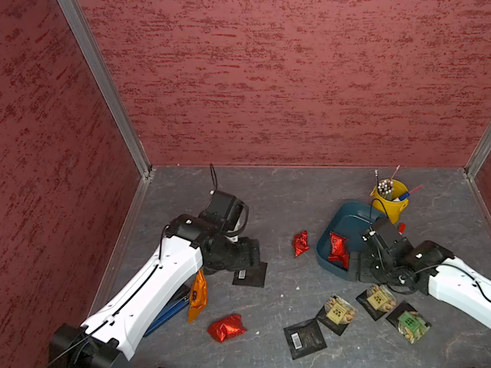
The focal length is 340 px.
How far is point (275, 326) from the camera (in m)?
0.878
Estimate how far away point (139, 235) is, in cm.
106.2
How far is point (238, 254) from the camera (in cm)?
72.7
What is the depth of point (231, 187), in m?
1.184
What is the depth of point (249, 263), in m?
0.717
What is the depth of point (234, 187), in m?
1.185
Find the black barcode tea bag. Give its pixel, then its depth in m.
(306, 337), 0.858 m
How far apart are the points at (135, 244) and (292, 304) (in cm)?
51.1
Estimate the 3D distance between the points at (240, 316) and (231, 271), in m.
0.226
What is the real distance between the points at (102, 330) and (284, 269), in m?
0.597
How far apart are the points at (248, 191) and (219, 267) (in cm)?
51.7
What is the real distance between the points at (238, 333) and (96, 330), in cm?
46.5
